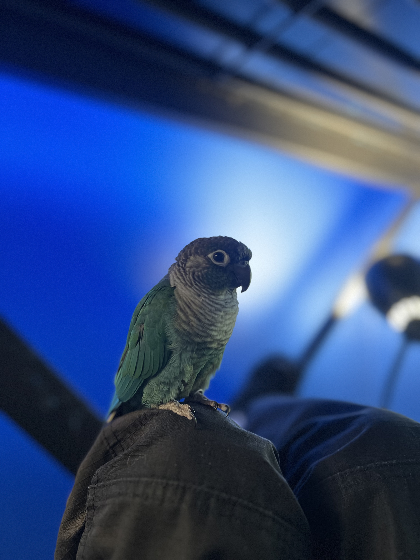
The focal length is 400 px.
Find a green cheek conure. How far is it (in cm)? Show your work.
Position in the image: (182, 328)
Edges: (110, 419), (231, 238)
Size in pixels = sqrt((231 - 110)**2 + (419 - 238)**2) = 218 px
Real size ~ 16.5 cm
Depth = focal length * real size / size in pixels = 400 * 16.5 / 218 = 30.3 cm
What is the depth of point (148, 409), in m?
0.314
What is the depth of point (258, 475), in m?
0.293
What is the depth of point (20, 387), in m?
0.361
